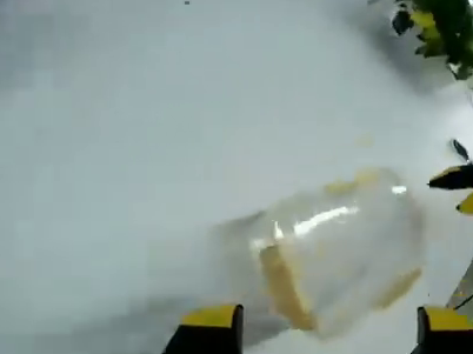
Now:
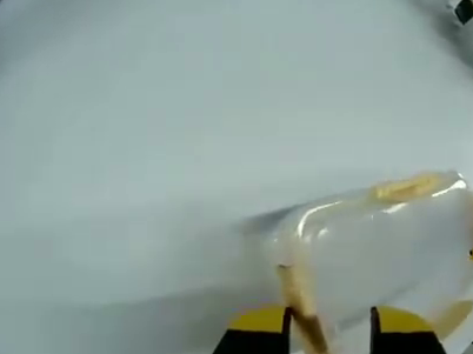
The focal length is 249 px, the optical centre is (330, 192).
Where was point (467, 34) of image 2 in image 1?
[403, 45]
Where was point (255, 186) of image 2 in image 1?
[229, 192]
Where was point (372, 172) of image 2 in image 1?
[323, 174]
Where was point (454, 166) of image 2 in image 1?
[395, 164]
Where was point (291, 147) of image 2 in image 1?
[254, 158]
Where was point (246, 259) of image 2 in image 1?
[228, 254]
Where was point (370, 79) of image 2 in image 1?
[315, 95]
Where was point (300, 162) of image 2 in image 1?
[263, 170]
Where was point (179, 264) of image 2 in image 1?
[171, 264]
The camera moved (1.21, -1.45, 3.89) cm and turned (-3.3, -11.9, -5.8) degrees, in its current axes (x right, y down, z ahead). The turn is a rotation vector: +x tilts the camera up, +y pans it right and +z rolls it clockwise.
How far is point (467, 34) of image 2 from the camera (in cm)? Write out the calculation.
In image 1: (403, 45)
Lens distortion: too large to triangulate
Estimated depth ≈ 46.7 cm
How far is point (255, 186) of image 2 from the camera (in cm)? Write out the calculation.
In image 1: (229, 192)
Lens distortion: too large to triangulate
Estimated depth ≈ 18.2 cm
